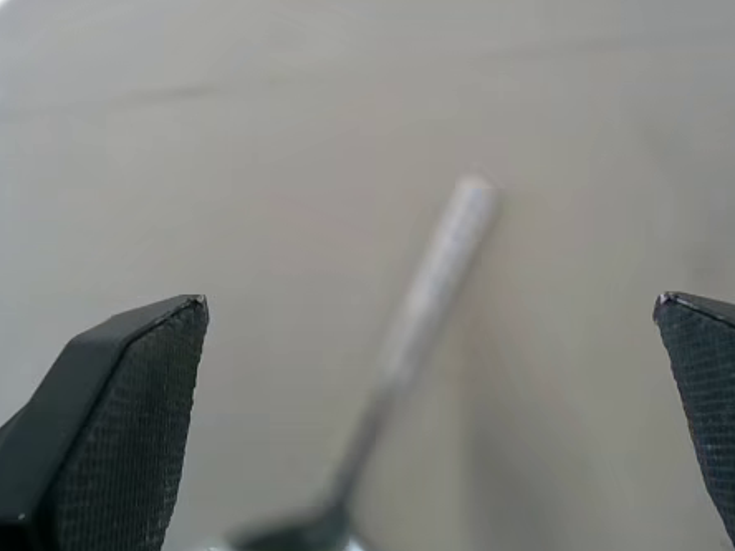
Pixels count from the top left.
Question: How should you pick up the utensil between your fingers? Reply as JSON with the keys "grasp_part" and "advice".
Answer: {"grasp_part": "handle", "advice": "Line the fingers up across the handle and close them gently."}

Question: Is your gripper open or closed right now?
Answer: Open, fingers wide apart

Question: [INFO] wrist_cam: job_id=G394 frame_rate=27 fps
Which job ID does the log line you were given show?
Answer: G394

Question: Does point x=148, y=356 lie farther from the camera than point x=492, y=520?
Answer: No

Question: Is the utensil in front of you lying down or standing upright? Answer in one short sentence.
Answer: It is lying down on the pale surface.

